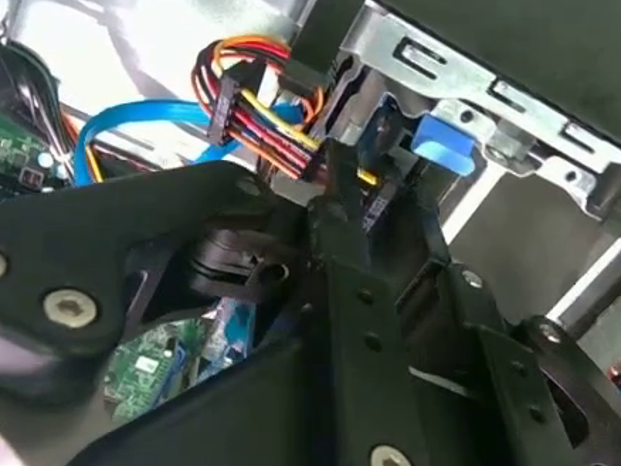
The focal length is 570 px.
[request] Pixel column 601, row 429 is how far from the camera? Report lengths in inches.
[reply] 3.8 in
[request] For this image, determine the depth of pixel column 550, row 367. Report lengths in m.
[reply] 0.107 m
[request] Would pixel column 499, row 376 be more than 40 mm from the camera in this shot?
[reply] yes
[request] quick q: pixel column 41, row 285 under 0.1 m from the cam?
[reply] yes
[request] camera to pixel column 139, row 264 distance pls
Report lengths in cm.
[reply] 8.7 cm
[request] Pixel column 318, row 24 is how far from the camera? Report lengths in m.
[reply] 0.119 m
